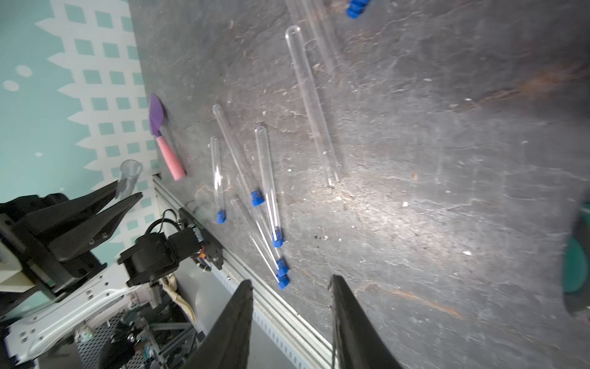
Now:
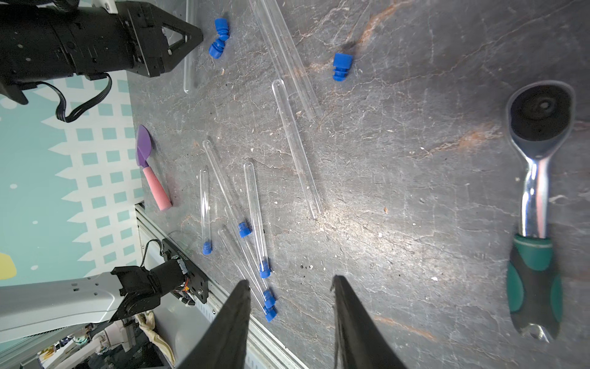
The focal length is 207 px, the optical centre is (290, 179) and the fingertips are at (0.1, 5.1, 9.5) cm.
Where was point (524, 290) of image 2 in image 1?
[586, 268]
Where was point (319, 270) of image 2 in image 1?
[334, 241]
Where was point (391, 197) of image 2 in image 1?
[423, 161]
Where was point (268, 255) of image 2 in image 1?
[281, 224]
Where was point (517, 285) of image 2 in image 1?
[578, 263]
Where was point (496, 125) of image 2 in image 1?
[577, 62]
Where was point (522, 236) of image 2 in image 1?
out of view
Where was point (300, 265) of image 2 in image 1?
[314, 235]
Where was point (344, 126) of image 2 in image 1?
[369, 77]
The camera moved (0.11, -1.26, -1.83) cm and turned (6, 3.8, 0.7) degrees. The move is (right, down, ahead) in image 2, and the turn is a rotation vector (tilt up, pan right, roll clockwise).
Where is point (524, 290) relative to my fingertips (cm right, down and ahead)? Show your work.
Match in image 1: (586, 268)
Lens distortion: small
With the camera's turn undone = (586, 268) rotated by (-6, -3.8, -0.7) degrees = (561, 282)
Disparity in x = 561 - 524 = 37 px
Pixels from centre = 561 - 290 = 271 px
Depth = (focal length * move right - pixels from centre * move ahead) / disparity = (207 * 0.11 - 271 * (-1.83)) / 37 = (22.77 - (-495.93)) / 37 = 518.7 / 37 = 14.0 cm
Right of the camera: about 15.9 cm
Down from the camera: about 7.1 cm
From the fingertips = (right, down, depth) - fingertips = (15.9, 7.1, 14.0) - (0.1, 5.1, 9.5) = (15.8, 2.0, 4.5) cm
If I closed now, would that point be between the fingertips? no
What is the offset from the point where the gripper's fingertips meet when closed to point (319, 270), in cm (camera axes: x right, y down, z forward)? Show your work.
Match in image 1: (334, 241)
Lens distortion: small
With the camera's turn undone = (334, 241) rotated by (-6, -3.8, -0.7) degrees = (322, 264)
Disparity in y = 264 - 270 = -6 px, too small to triangulate
Depth: about 25.7 cm
Right of the camera: about 3.6 cm
Down from the camera: about 10.6 cm
From the fingertips = (right, down, depth) - fingertips = (3.6, 10.6, 25.7) - (0.1, 5.1, 9.5) = (3.5, 5.5, 16.2) cm
If I closed now, would that point be between the fingertips? no
